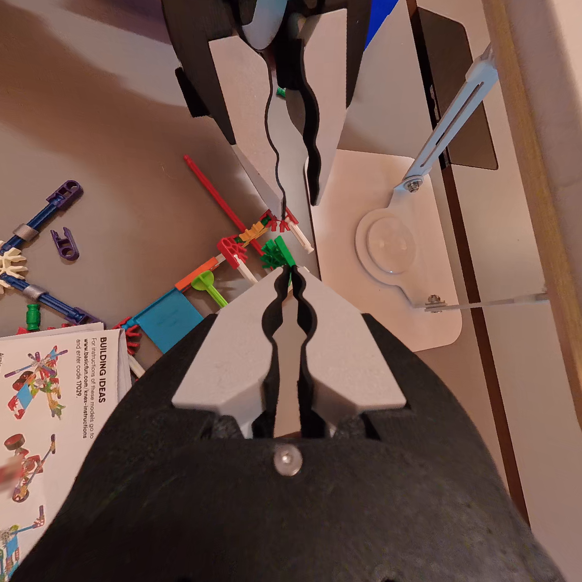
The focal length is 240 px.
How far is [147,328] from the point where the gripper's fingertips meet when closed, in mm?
122

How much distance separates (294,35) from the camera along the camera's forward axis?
127 mm

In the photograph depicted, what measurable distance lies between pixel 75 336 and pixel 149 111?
0.200m

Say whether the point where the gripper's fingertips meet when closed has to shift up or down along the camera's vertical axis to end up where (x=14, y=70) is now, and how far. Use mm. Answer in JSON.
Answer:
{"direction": "up", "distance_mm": 157}

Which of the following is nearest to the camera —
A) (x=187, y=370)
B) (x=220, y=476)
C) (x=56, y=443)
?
(x=220, y=476)

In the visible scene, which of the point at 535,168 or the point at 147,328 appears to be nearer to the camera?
the point at 535,168

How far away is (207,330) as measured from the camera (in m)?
0.086

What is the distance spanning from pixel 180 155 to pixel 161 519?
25.1 centimetres

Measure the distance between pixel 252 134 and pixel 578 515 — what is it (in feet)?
1.721

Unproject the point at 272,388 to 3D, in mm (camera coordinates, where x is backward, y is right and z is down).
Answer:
(-72, -6, 29)

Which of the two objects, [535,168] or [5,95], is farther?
[5,95]

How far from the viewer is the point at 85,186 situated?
0.192 meters

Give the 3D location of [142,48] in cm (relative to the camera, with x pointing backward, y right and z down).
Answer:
(-22.5, -13.7, -22.3)

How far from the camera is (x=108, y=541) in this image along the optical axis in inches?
1.55

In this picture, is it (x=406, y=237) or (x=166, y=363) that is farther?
(x=406, y=237)

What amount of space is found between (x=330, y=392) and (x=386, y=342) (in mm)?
28

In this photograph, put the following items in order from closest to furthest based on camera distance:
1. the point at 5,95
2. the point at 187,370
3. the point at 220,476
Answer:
the point at 220,476
the point at 187,370
the point at 5,95

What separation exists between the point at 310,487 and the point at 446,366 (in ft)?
0.920

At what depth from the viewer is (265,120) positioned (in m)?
0.135

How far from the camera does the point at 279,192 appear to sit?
16.2 cm

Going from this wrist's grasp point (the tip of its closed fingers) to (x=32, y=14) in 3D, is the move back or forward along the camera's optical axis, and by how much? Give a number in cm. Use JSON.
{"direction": "forward", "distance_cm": 4.8}

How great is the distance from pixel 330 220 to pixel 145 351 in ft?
0.666

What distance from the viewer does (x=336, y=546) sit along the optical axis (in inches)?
1.54

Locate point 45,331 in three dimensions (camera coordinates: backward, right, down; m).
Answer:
(-0.163, -0.164, 0.027)

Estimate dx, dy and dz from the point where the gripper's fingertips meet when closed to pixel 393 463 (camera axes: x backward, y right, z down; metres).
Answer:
(0.103, 0.020, 0.049)

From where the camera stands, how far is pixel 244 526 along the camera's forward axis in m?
0.041

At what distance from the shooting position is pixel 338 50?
0.411 ft
